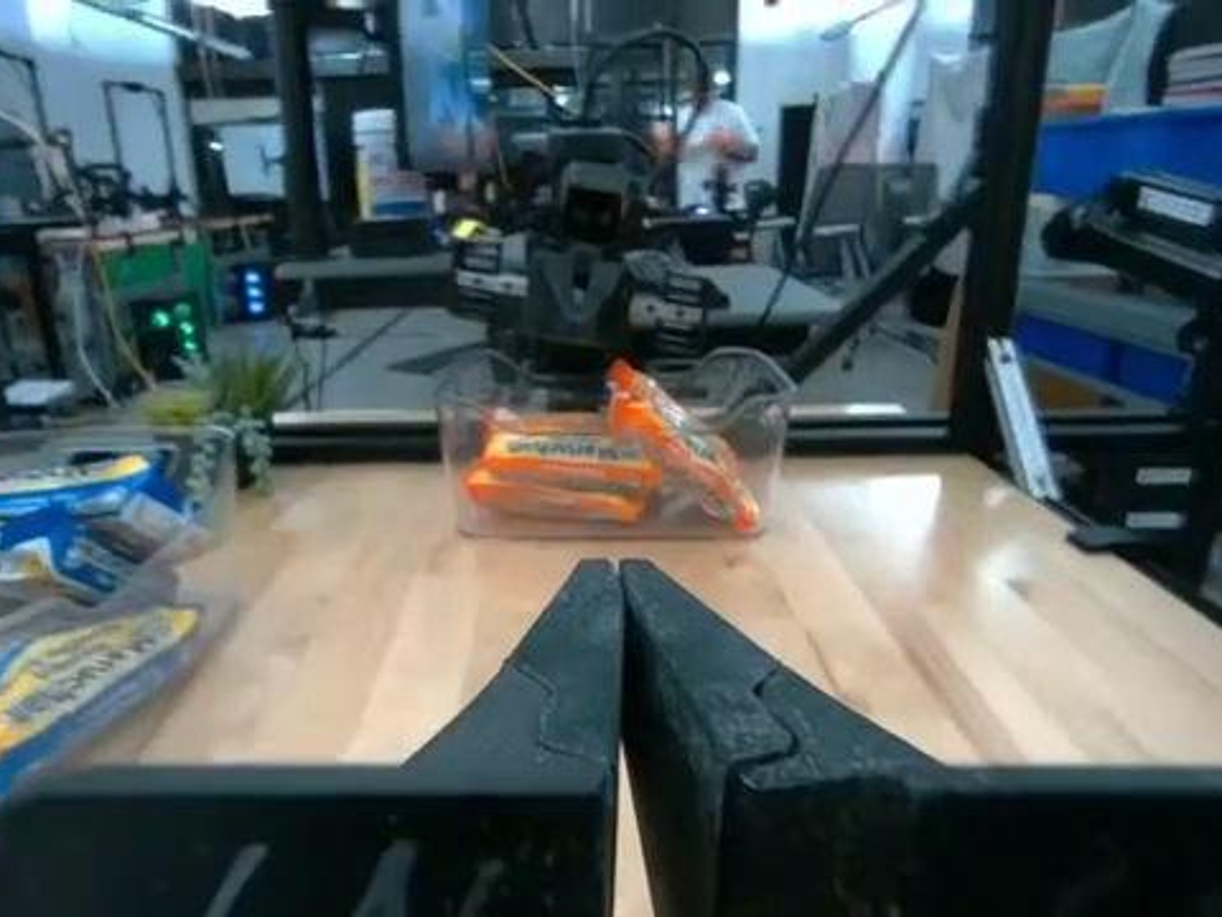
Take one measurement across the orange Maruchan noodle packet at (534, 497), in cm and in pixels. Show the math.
Physical size ≈ 12.5 cm
Opposite edges: (466, 486), (639, 514)
Apparent size = √((639 - 466)² + (514 - 486)²) = 175 px
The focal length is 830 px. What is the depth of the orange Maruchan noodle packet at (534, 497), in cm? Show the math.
Distance from the camera = focal length · physical size / apparent size = 830 · 12.5 / 175 = 59.3 cm
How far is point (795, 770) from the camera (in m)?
0.057
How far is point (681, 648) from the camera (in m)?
0.079
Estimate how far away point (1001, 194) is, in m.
0.669
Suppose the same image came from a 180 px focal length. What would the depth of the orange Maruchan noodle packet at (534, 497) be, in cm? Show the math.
Distance from the camera = focal length · physical size / apparent size = 180 · 12.5 / 175 = 12.9 cm
